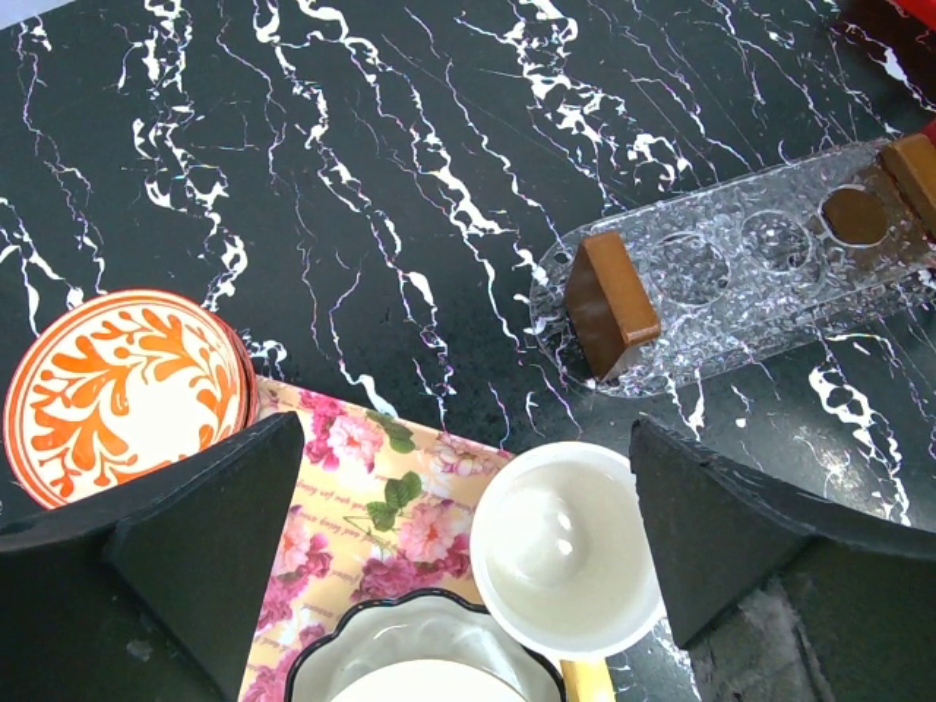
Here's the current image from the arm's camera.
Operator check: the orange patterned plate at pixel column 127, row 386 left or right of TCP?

left

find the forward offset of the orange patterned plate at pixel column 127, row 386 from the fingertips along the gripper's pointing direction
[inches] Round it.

approximately 4 inches

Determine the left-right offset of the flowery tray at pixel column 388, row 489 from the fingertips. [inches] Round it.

2 inches left

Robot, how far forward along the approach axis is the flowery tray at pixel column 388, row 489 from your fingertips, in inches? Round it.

approximately 3 inches

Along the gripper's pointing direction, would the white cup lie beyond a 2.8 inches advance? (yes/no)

no

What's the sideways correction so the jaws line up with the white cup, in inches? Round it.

2 inches right

